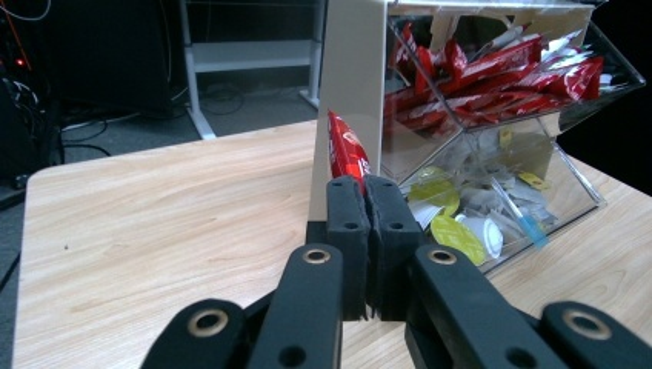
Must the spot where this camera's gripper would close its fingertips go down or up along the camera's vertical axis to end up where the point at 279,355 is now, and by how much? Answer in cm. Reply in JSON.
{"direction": "down", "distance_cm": 1.7}

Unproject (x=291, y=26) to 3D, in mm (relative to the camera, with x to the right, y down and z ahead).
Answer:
(-213, -967, 2035)

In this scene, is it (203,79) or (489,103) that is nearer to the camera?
(489,103)

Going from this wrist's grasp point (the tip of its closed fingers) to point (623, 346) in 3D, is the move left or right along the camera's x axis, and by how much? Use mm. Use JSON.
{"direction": "right", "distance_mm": 35}

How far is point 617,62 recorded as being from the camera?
31.5 cm

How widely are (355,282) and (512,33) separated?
12.77 inches

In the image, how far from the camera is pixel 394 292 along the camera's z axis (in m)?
0.080

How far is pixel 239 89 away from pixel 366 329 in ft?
7.157

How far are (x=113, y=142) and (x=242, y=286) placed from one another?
1629mm

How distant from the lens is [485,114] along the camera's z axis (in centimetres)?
19.9

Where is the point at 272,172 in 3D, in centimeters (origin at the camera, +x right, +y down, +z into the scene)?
(-7.5, -1.7, 47.0)

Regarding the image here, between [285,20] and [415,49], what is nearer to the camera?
[415,49]

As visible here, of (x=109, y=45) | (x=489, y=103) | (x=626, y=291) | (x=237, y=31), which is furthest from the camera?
(x=237, y=31)

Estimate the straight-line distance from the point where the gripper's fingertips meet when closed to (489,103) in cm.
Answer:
13.9

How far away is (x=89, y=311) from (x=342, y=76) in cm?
28.8

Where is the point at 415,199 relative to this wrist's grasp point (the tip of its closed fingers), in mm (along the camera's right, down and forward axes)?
(76, 6, 204)

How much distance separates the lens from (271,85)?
235.8 cm

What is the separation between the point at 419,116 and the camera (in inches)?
8.94

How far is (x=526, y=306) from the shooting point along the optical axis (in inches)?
13.36

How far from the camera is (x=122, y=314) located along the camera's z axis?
11.23 inches

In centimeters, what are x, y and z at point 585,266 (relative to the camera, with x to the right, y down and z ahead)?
(30.7, 9.7, 39.3)

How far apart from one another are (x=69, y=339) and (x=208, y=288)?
109mm

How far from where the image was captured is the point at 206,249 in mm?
350

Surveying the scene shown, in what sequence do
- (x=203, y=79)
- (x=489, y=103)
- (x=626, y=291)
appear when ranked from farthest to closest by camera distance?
(x=203, y=79) → (x=626, y=291) → (x=489, y=103)

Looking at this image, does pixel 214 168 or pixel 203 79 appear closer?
pixel 214 168

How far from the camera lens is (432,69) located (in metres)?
0.209
